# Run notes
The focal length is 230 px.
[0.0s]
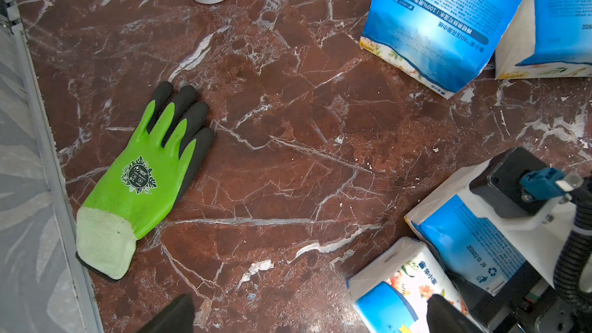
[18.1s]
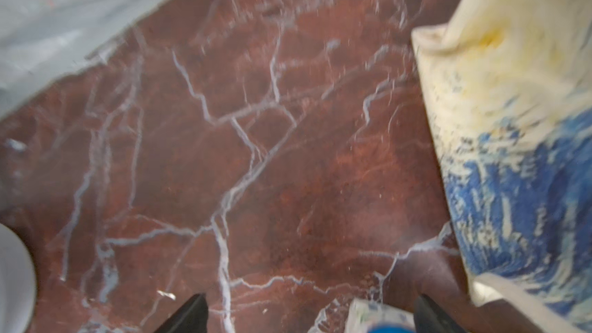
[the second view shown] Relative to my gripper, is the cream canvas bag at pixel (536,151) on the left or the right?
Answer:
right
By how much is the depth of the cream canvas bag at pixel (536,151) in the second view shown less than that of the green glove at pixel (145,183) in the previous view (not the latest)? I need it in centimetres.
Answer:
19.3
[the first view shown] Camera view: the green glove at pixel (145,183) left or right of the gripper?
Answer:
left
